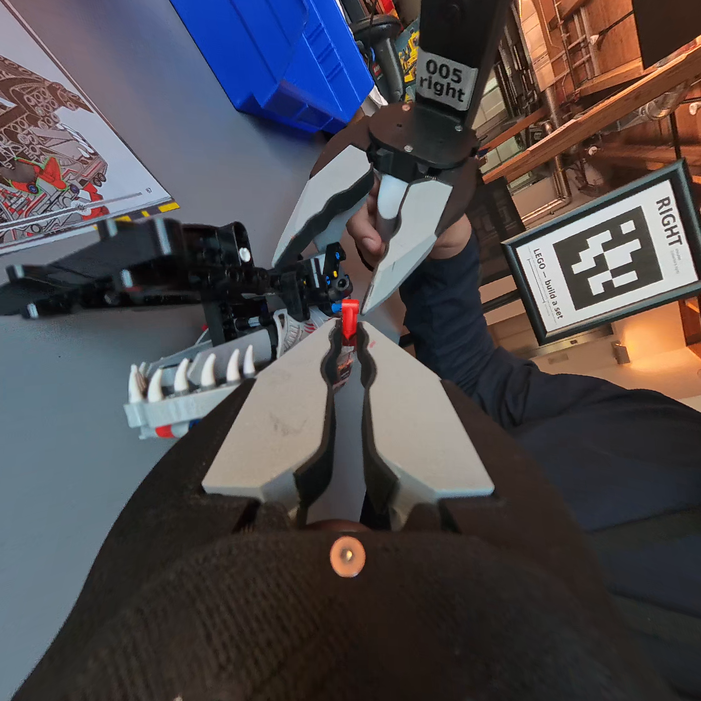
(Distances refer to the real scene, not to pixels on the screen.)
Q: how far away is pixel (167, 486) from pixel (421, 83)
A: 25.8cm
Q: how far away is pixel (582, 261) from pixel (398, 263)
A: 63.4cm
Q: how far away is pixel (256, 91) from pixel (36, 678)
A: 35.9cm
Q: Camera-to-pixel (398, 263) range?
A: 16.7cm
